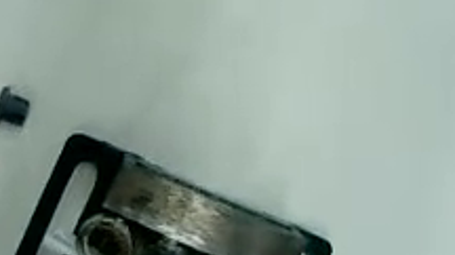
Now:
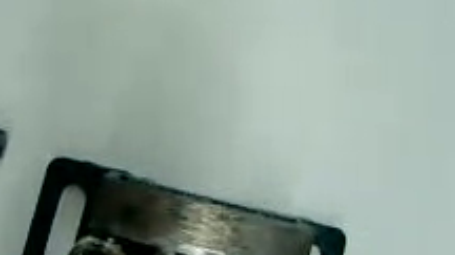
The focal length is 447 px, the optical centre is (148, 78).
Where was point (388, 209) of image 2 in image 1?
[374, 229]
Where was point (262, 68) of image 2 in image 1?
[280, 78]
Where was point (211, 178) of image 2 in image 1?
[218, 175]
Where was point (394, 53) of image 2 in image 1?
[405, 84]
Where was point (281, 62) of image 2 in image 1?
[299, 75]
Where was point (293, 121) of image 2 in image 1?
[301, 132]
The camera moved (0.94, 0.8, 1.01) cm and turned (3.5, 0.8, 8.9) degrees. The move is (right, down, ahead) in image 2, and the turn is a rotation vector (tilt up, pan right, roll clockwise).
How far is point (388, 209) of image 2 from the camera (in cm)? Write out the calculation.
In image 1: (374, 229)
Lens distortion: too large to triangulate
Depth ≈ 18.6 cm
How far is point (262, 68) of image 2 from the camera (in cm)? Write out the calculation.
In image 1: (280, 78)
Lens distortion: small
Without the rotation = (280, 78) rotated by (-3.5, -0.8, -8.9) degrees = (274, 85)
Shift in y = 85 - 68 = 17 px
Pixels from centre = 85 - 78 = 7 px
Depth = (focal length · move down - pixels from centre · move ahead) / shift = (447 · 0.8 - 7 · 1.01) / 17 = (357.6 - 7.07) / 17 = 350.53 / 17 = 20.6 cm
